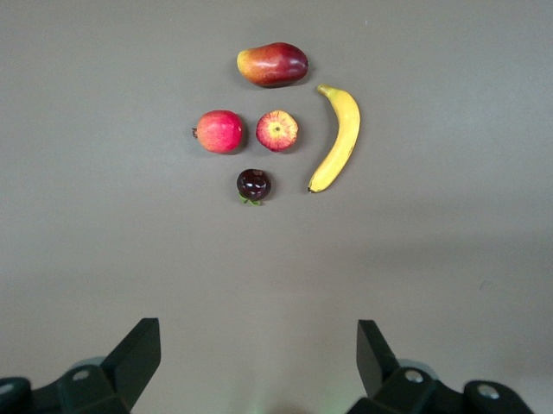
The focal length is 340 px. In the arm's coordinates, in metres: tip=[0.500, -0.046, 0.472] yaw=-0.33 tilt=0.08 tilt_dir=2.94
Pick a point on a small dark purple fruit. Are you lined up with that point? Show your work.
Small dark purple fruit: pixel (254, 181)
Where the gripper would land: (293, 218)
Gap right in the image ≈ -0.066 m
Gap up in the image ≈ 0.073 m
Image right, in the arm's axes = (cos(yaw), sin(yaw)) = (cos(-0.33), sin(-0.33)) = (0.946, -0.324)
Image up, in the arm's axes = (-sin(yaw), cos(yaw)) = (0.324, 0.946)
Move = gap right · image right + gap up · image up = -0.066 · (0.946, -0.324) + 0.073 · (0.324, 0.946) = (-0.039, 0.090) m
Goal = tip + move = (0.500, -0.046) + (-0.039, 0.090) = (0.461, 0.044) m
Distance to move = √((-0.039)² + 0.090²) = 0.098 m
Lined up (within 0.02 m)? 0.098 ≥ 0.02, so no
